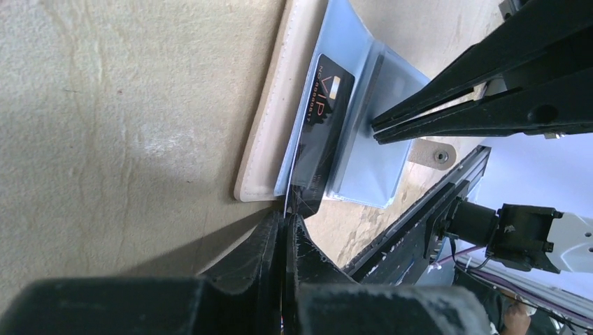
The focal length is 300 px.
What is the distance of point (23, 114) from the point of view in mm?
73

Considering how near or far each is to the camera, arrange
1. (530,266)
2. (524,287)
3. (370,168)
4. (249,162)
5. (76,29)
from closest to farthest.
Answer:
(76,29)
(249,162)
(370,168)
(530,266)
(524,287)

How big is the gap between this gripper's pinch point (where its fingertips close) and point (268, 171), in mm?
27

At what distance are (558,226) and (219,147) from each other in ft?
1.49

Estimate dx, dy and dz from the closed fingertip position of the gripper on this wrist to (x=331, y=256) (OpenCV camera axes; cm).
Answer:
(3.1, 4.3, 8.2)

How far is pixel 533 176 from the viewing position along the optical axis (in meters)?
0.65

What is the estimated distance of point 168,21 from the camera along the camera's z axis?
0.304ft

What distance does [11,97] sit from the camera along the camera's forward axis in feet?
0.23

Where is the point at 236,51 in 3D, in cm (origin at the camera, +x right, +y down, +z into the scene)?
(-2.4, -4.5, 11.4)

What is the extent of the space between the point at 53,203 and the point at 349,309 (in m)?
0.09

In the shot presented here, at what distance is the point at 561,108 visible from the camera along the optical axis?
11.2 cm

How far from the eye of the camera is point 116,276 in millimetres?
103

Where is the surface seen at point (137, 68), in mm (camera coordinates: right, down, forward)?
(-49, -30, 90)

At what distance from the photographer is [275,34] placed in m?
0.13

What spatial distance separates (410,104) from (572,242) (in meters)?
0.36

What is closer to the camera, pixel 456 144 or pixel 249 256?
pixel 249 256

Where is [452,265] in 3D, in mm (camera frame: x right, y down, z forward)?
(378, 240, 742)

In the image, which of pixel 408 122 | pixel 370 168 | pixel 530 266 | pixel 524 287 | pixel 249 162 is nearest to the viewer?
pixel 249 162

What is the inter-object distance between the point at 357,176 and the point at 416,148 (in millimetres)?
88

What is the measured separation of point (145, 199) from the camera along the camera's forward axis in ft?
0.34

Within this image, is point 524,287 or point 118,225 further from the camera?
point 524,287

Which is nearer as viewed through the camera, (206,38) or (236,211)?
(206,38)

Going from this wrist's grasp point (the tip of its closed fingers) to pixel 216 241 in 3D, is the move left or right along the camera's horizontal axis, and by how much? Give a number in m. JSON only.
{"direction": "left", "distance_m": 0.030}

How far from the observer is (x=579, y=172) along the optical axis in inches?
23.61

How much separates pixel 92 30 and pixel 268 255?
7.8 cm

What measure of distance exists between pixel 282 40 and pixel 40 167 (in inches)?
3.56

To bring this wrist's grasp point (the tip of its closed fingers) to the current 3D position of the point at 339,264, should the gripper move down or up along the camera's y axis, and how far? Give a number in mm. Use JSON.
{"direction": "down", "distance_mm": 54}
